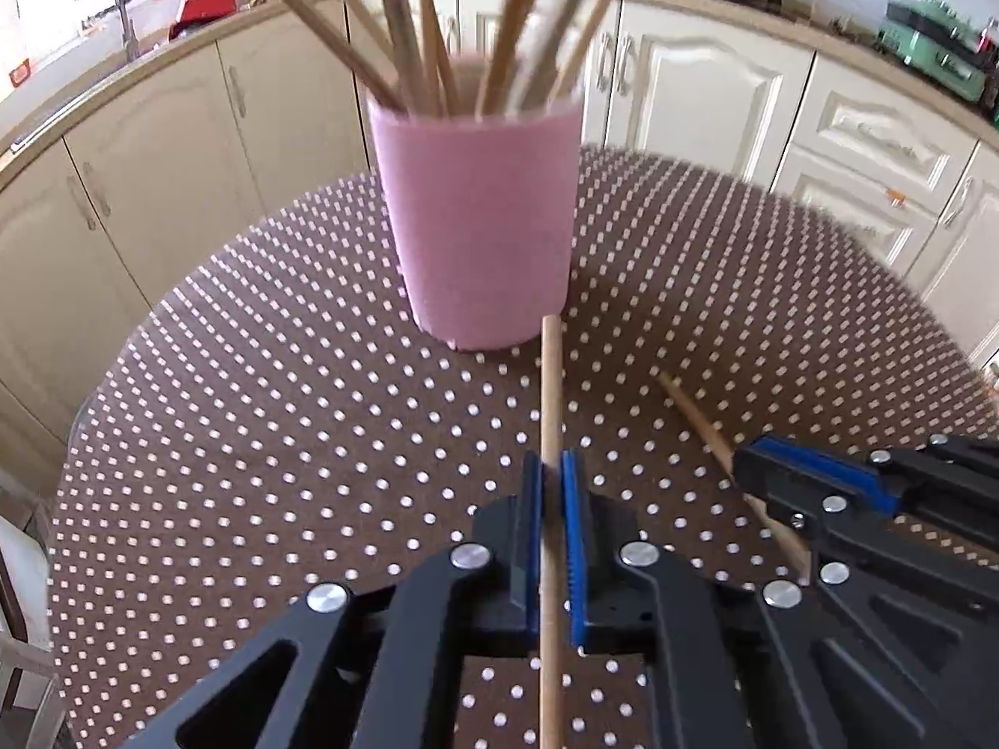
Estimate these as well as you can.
Question: When the wrist drifts left in the image from above the pink cup at <482, 197>, is it going toward or away from the wooden chopstick at <720, 450>? Format: JSON
Answer: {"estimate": "away from"}

Question: To nest the pink cup at <482, 197> onto the wooden chopstick at <720, 450>, which horizontal direction must the pink cup at <482, 197> move as the camera sees it: left or right? Format: JSON
Answer: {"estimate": "right"}

